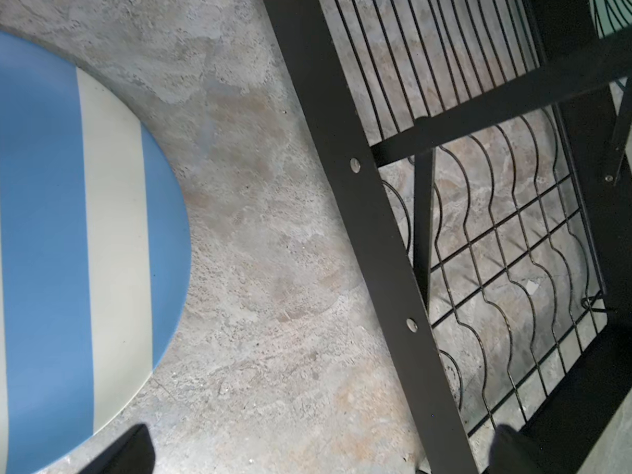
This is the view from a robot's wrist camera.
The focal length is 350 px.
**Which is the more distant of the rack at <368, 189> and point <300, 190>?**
point <300, 190>

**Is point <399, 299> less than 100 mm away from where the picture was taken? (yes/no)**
no

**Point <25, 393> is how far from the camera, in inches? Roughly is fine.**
about 7 in

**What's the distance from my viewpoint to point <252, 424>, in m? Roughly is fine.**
about 0.22 m

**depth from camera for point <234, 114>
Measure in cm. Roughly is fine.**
about 23 cm

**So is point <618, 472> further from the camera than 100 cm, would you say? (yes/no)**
no

